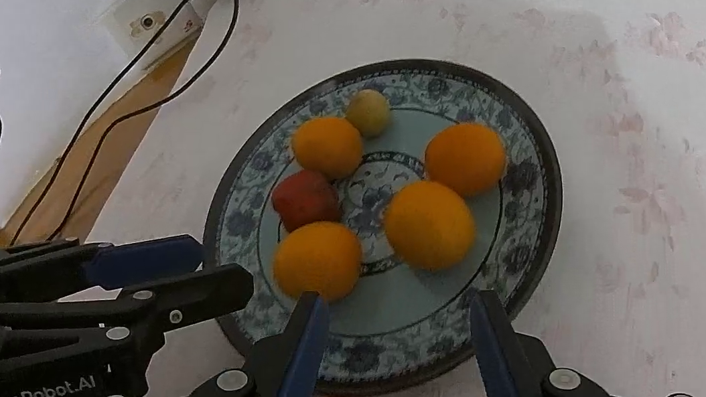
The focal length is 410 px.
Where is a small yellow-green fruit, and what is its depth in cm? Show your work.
Location: (368, 112)
Edge pixels: (352, 95), (385, 128)
Size in the image = √((385 - 352)² + (128 - 95)²) = 47 px
True size ≈ 2.5 cm
Depth = focal length × true size / size in the image = 410 × 2.5 / 47 = 21.8 cm
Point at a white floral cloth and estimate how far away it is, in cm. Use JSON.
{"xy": [668, 148], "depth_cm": 17.0}
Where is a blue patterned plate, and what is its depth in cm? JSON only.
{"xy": [524, 175], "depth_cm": 17.5}
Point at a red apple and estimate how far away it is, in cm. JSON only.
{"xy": [305, 199], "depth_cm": 17.6}
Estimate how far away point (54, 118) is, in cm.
35.2
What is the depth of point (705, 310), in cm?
12.8
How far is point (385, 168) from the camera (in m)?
0.207
